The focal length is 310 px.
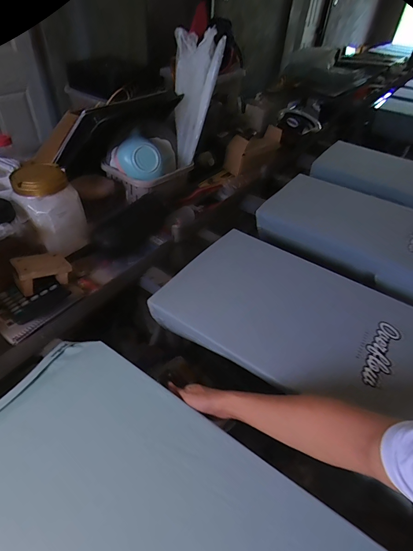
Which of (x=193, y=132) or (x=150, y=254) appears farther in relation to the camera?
(x=193, y=132)

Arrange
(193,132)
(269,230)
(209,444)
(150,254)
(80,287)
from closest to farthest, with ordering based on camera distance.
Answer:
(209,444) < (80,287) < (150,254) < (193,132) < (269,230)

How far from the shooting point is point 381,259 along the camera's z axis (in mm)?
998

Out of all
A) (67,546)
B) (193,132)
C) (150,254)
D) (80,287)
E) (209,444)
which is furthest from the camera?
(193,132)

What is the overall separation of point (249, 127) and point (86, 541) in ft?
5.601

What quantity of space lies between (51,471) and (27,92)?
2189 mm

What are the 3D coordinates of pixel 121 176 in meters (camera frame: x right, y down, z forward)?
(-0.259, -0.303, 0.960)

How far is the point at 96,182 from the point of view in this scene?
90.8 cm

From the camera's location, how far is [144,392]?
58.9 centimetres

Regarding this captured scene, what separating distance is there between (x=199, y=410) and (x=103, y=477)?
0.187 m

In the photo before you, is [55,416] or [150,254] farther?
[150,254]

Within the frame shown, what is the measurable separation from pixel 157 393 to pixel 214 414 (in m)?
0.113

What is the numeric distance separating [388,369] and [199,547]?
0.507 metres

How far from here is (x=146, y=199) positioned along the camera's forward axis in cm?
98.3

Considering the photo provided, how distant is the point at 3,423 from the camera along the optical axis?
1.812 ft

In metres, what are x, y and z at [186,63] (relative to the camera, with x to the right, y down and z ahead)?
(-0.061, -0.650, 0.964)

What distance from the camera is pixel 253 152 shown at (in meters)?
1.398

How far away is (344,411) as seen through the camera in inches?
17.23

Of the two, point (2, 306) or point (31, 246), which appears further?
point (31, 246)

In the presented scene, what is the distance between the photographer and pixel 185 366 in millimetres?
1128

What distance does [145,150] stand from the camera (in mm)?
908

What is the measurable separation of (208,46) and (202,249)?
61.1 cm

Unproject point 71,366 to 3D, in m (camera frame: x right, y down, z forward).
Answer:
(-0.273, 0.183, 0.634)
